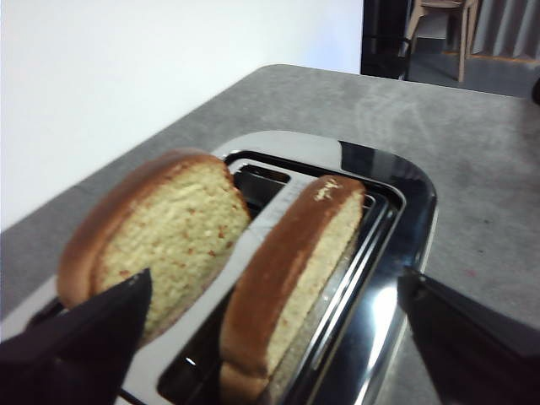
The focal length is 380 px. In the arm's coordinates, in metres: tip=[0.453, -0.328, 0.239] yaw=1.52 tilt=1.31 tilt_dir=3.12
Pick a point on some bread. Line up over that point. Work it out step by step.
Bread: pixel (291, 270)
Going straight down, the gripper lands at: (275, 280)
Offset right in the picture ≈ 0.005 m
Offset up in the picture ≈ 0.002 m
Picture right, in the arm's axes = (cos(yaw), sin(yaw)) = (cos(1.52), sin(1.52)) = (0.051, 0.999)
Picture up, in the arm's axes = (-sin(yaw), cos(yaw)) = (-0.999, 0.051)
Move = offset right × picture right + offset up × picture up = 0.005 × (0.051, 0.999) + 0.002 × (-0.999, 0.051) = (-0.002, 0.005) m
Goal = tip + move = (0.453, -0.328) + (-0.002, 0.005) = (0.451, -0.323) m
Distance to move = √((-0.002)² + 0.005²) = 0.005 m
Lined up before moving (within 0.02 m)? 0.005 < 0.02, so yes
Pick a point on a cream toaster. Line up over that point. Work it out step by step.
Cream toaster: pixel (396, 254)
Going straight down, the gripper lands at: (275, 280)
Offset right in the picture ≈ 0.054 m
Offset up in the picture ≈ 0.043 m
Picture right, in the arm's axes = (cos(yaw), sin(yaw)) = (cos(1.52), sin(1.52)) = (0.051, 0.999)
Picture up, in the arm's axes = (-sin(yaw), cos(yaw)) = (-0.999, 0.051)
Move = offset right × picture right + offset up × picture up = 0.054 × (0.051, 0.999) + 0.043 × (-0.999, 0.051) = (-0.040, 0.056) m
Goal = tip + move = (0.453, -0.328) + (-0.040, 0.056) = (0.413, -0.272) m
Distance to move = √((-0.040)² + 0.056²) = 0.069 m
Lined up before moving (within 0.02 m)? 0.069 ≥ 0.02, so no
